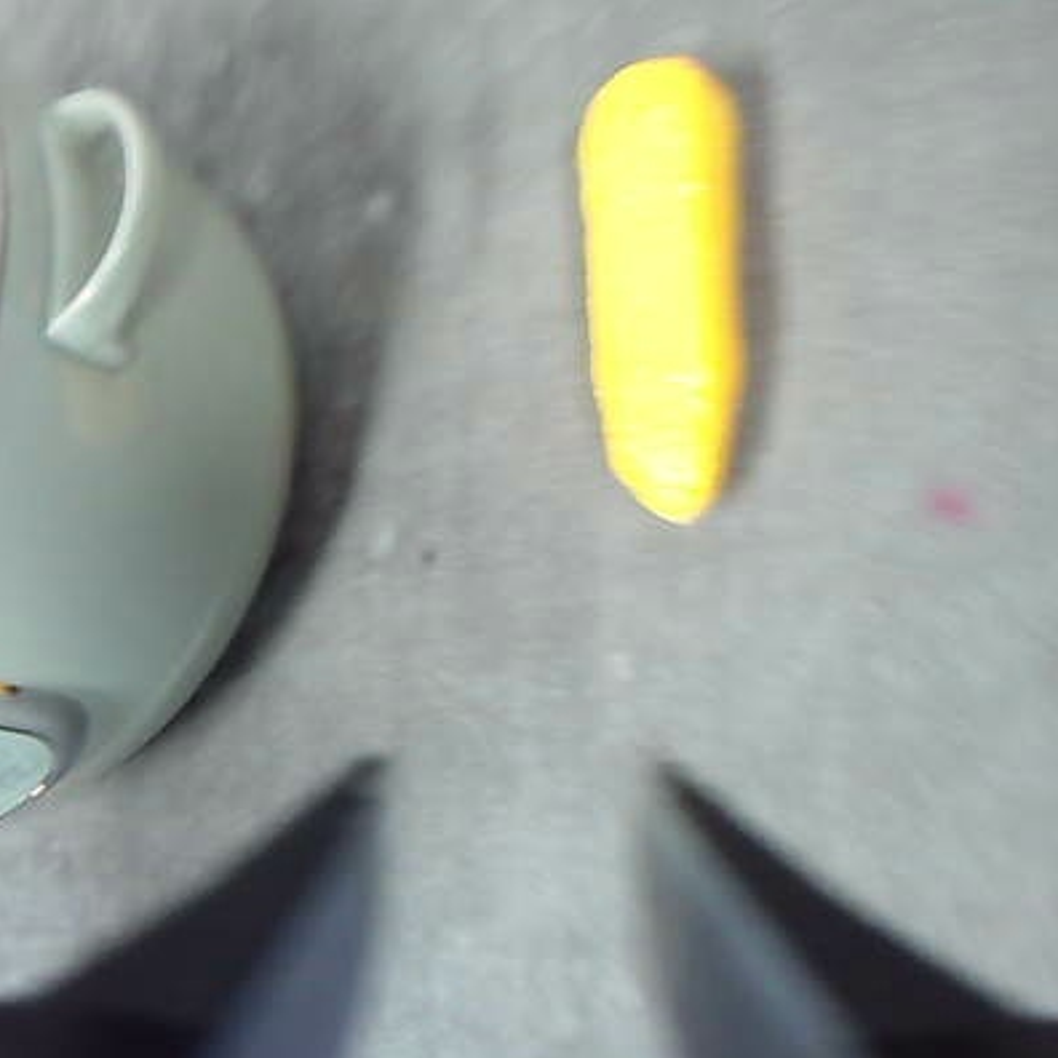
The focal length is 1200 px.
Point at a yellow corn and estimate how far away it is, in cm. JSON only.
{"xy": [658, 137], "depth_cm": 33.8}
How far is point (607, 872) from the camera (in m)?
0.333
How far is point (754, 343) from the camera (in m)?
0.352
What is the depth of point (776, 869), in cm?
10.5
